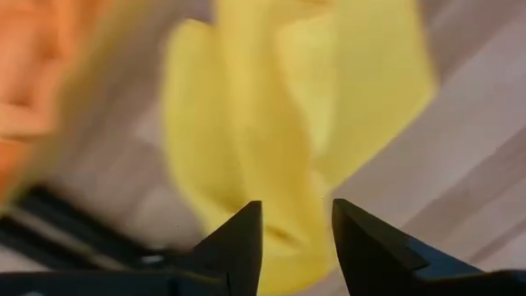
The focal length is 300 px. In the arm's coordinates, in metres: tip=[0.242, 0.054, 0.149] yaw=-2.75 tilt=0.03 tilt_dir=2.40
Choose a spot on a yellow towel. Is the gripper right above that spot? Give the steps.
Yellow towel: at (299, 81)
Spot straight below the gripper: (279, 120)
Gap right in the picture ≈ 0.015 m
Gap up in the picture ≈ 0.032 m
Picture right, in the arm's axes = (cos(yaw), sin(yaw)) = (cos(-2.75), sin(-2.75)) = (-0.924, -0.382)
Picture up, in the arm's axes = (-sin(yaw), cos(yaw)) = (0.382, -0.924)
Move = gap right * picture right + gap up * picture up = 0.015 * (-0.924, -0.382) + 0.032 * (0.382, -0.924) = (-0.002, -0.035) m
Target = tip + move = (0.242, 0.054) + (-0.002, -0.035) = (0.240, 0.019) m
Distance to move = sqrt((-0.002)^2 + (-0.035)^2) = 0.035 m
Lined up (within 0.02 m)? 0.035 >= 0.02, so no
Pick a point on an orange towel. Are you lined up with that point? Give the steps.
Orange towel: at (33, 27)
Spot straight below the gripper: (279, 120)
Gap right in the picture ≈ -0.160 m
Gap up in the picture ≈ 0.070 m
Picture right, in the arm's axes = (cos(yaw), sin(yaw)) = (cos(-2.75), sin(-2.75)) = (-0.924, -0.382)
Picture up, in the arm's axes = (-sin(yaw), cos(yaw)) = (0.382, -0.924)
Move = gap right * picture right + gap up * picture up = -0.160 * (-0.924, -0.382) + 0.070 * (0.382, -0.924) = (0.175, -0.004) m
Target = tip + move = (0.242, 0.054) + (0.175, -0.004) = (0.417, 0.050) m
Distance to move = sqrt(0.175^2 + (-0.004)^2) = 0.175 m
Lined up (within 0.02 m)? 0.175 >= 0.02, so no
